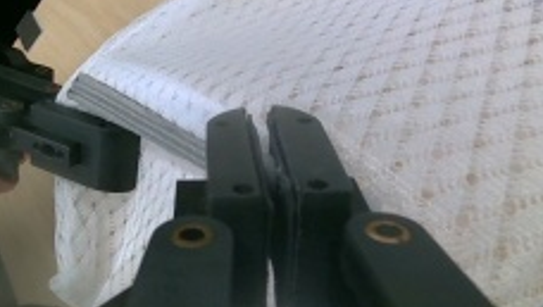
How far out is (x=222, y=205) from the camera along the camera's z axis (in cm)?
7.5

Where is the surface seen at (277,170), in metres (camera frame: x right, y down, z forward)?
(0.001, 0.003, 0.089)

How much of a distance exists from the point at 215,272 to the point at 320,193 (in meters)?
0.021

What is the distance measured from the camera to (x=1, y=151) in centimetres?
17.6

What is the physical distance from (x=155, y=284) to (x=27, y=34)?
42.2 cm

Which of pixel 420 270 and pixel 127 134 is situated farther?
pixel 127 134

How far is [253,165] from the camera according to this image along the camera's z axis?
84 mm

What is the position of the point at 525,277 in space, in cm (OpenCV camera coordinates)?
(4.9, 2.4, 10.9)

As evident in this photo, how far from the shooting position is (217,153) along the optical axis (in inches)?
3.42

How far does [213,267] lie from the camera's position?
62mm

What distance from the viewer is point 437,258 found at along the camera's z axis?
0.214 feet

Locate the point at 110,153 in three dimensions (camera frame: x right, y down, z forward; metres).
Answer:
(-0.047, 0.000, 0.148)

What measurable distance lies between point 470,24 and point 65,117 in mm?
121

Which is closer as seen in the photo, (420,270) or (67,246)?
(420,270)

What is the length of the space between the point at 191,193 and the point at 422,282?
0.040m

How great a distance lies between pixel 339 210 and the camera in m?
0.076

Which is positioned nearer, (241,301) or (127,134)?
(241,301)

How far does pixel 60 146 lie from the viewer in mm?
149

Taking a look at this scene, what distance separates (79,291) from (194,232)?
114 mm

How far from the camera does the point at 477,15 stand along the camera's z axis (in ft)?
0.494
